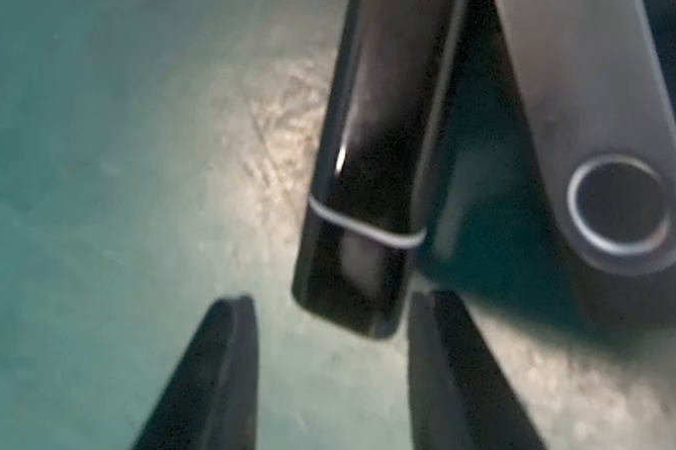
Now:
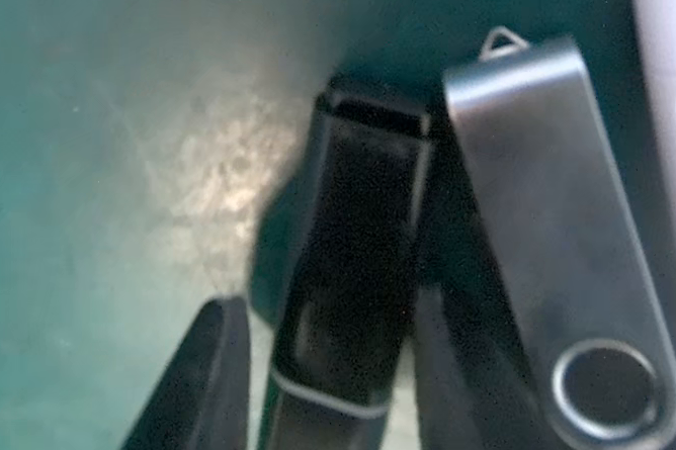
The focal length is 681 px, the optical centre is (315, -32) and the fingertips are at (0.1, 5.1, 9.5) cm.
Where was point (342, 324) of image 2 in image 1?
[376, 156]
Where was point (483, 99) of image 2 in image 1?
out of view
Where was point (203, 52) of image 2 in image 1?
out of view
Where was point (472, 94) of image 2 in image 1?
out of view
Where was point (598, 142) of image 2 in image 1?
out of view
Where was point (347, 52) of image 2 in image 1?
out of view
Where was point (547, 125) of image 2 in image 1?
out of view
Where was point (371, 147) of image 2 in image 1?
out of view
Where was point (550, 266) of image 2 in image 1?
[568, 81]
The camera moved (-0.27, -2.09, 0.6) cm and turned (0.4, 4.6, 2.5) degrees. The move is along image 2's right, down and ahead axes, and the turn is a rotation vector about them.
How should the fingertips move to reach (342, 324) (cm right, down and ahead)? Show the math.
In image 1: (376, 156)
Lens distortion: small
Without the rotation = (376, 156) rotated by (-0.4, -4.6, -2.5) degrees = (329, 159)
Disparity in y = 159 - 324 = -165 px
Pixels from centre = 159 - (-32) = 191 px
Depth = (focal length × move down - pixels from centre × move ahead) / disparity = (681 × (-2.09) - 191 × 0.6) / (-165) = (-1423.29 - 114.6) / (-165) = -1537.89 / (-165) = 9.3 cm
Right of the camera ≈ 0.4 cm
Down from the camera ≈ 4.5 cm
From the fingertips = (right, down, depth) - fingertips = (0.4, 4.5, 9.3) - (0.1, 5.1, 9.5) = (0.3, -0.6, -0.2) cm
Between the fingers? yes
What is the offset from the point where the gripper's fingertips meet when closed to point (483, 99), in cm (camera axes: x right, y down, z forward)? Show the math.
In image 1: out of view, so can't triangulate
Depth ≈ 8.3 cm
Right of the camera = (x - centre x) × depth / focal length = (483 - 315) × 8.3 / 681 = 2.0 cm
Down from the camera = (y - centre y) × depth / focal length = (99 - (-32)) × 8.3 / 681 = 1.6 cm
From the fingertips = (right, down, depth) - fingertips = (2.0, 1.6, 8.3) - (0.1, 5.1, 9.5) = (1.9, -3.5, -1.2) cm
Between the fingers? no
